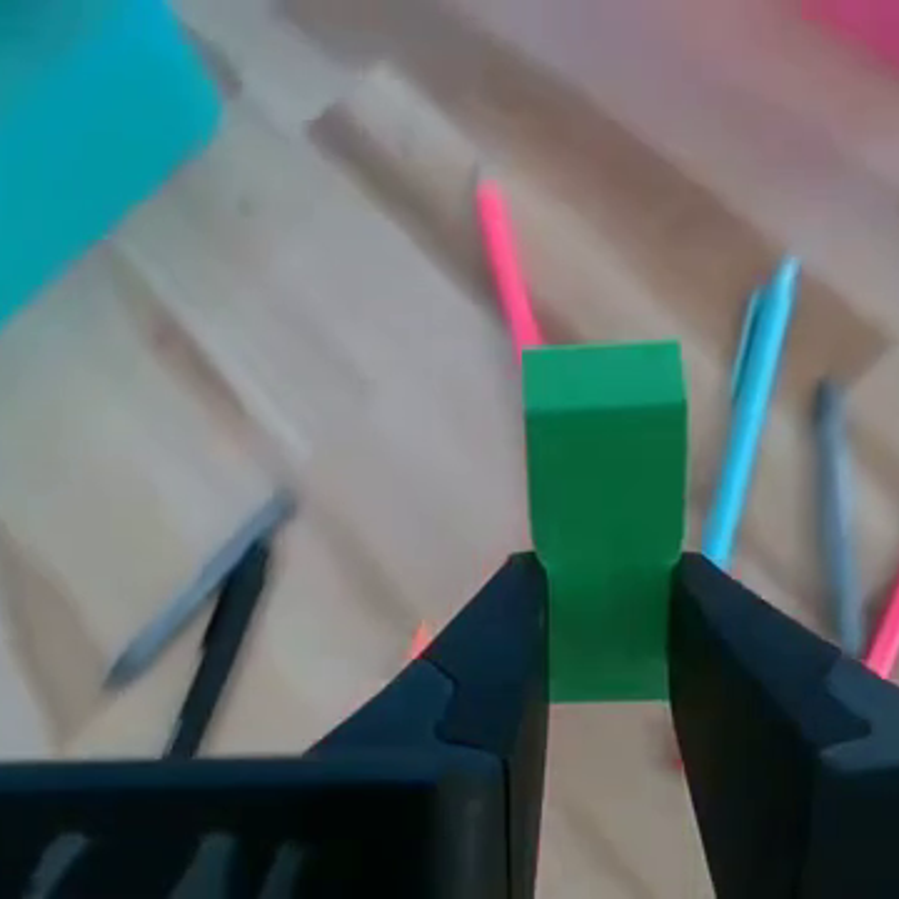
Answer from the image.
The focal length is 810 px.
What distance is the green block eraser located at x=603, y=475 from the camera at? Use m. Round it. Somewhere near 0.10 m.
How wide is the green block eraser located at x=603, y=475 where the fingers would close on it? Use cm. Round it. Maybe 2 cm.
